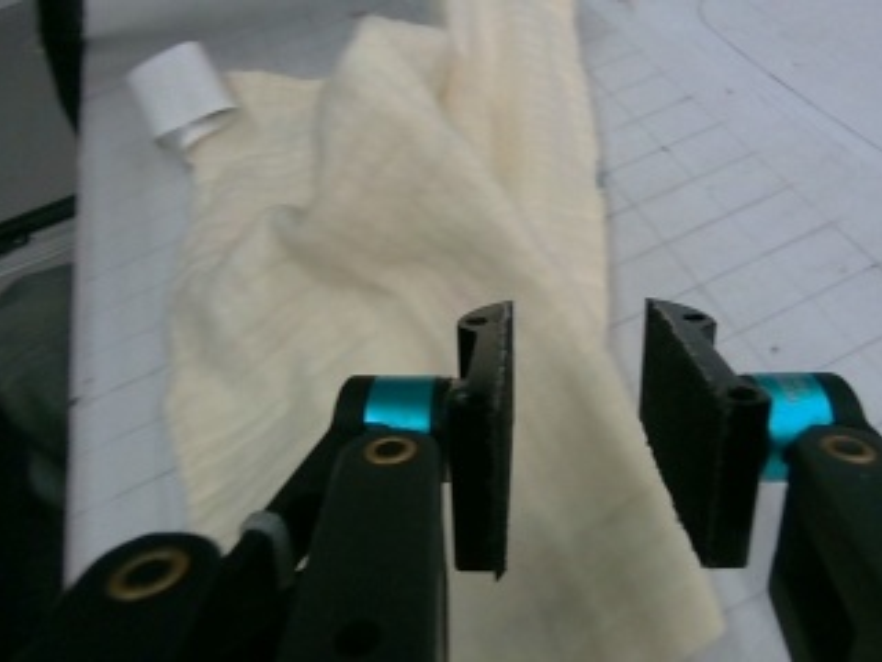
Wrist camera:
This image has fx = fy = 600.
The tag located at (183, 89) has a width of 0.036 m.
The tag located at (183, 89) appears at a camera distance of 0.254 m.
